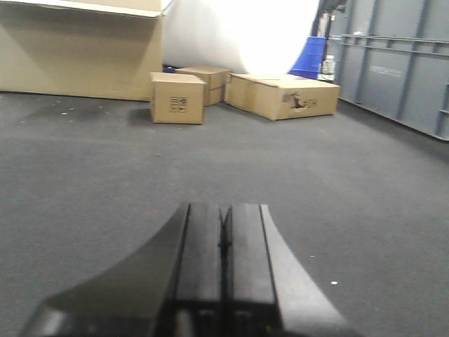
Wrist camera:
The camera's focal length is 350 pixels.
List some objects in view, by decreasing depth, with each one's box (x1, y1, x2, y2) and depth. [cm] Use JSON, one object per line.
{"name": "gray metal panel", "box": [338, 46, 364, 101], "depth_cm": 119.0}
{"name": "gray metal panel", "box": [348, 0, 375, 35], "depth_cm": 115.0}
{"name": "large white cylinder", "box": [163, 0, 319, 74], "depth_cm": 105.6}
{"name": "gray metal panel", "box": [360, 50, 410, 118], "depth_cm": 102.1}
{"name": "small brown cardboard box", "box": [177, 65, 232, 106], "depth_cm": 99.0}
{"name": "gray metal panel", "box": [373, 0, 422, 37], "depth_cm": 96.0}
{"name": "gray metal panel", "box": [389, 40, 413, 51], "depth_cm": 95.2}
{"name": "large cardboard box", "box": [0, 0, 162, 100], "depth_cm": 91.7}
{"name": "large cardboard box", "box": [225, 74, 340, 121], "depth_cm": 89.8}
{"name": "gray metal panel", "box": [402, 55, 449, 134], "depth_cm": 85.9}
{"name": "gray metal panel", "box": [420, 0, 449, 41], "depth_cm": 83.4}
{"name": "gray metal panel", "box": [438, 110, 449, 139], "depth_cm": 80.2}
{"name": "small brown cardboard box", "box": [150, 72, 206, 124], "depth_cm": 76.7}

